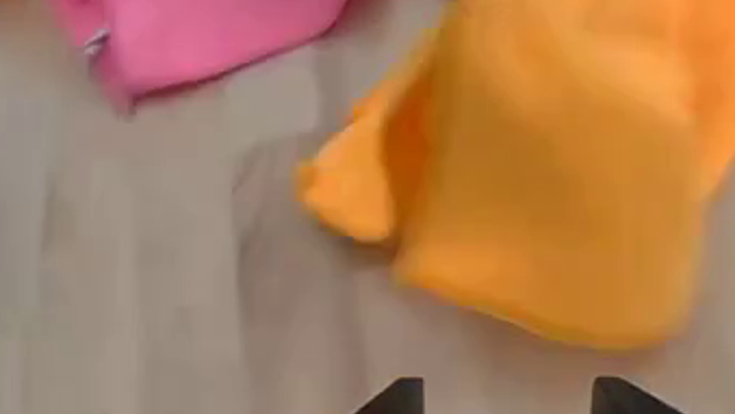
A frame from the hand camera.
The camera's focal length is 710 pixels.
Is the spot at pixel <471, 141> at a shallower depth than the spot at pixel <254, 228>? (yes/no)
yes
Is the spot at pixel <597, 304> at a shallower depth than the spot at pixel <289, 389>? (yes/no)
yes
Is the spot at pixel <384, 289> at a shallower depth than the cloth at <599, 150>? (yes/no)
no
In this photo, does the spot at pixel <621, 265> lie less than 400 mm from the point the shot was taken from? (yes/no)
yes
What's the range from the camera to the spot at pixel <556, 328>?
around 218 mm
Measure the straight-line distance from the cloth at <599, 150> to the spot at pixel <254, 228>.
around 171 mm
